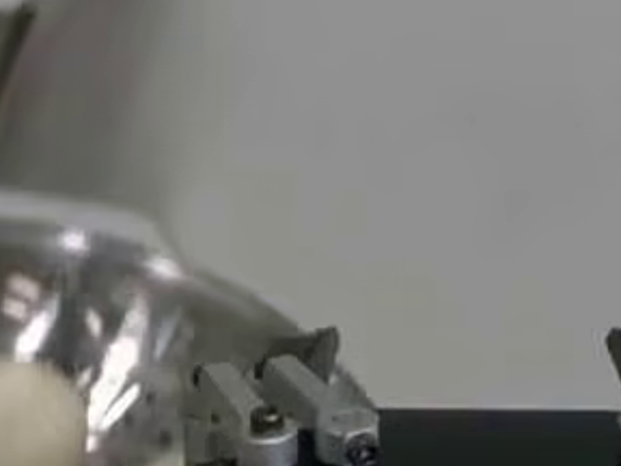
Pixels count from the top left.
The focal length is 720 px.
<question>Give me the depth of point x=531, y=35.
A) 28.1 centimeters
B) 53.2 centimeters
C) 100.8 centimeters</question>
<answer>B</answer>
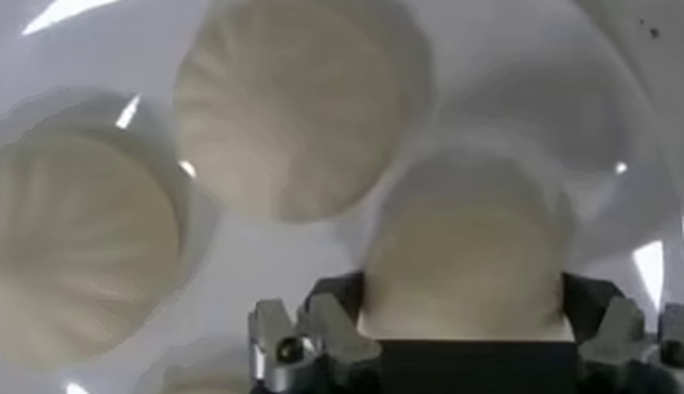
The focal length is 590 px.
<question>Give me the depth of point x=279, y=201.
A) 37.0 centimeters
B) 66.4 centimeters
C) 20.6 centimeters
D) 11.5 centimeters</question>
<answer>C</answer>
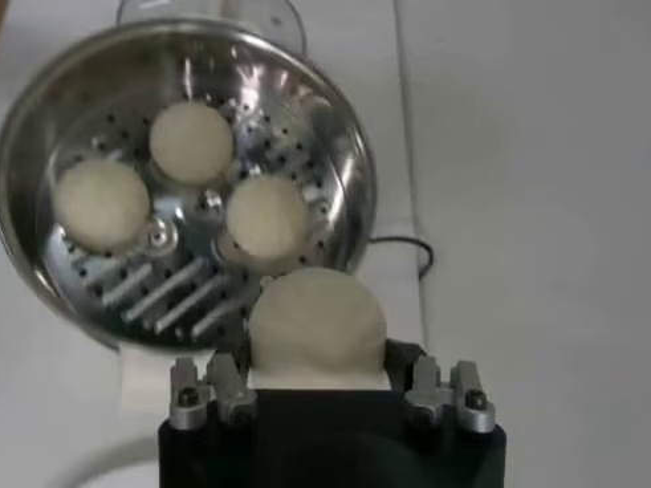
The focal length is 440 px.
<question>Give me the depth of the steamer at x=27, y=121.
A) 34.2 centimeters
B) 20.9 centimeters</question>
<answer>A</answer>
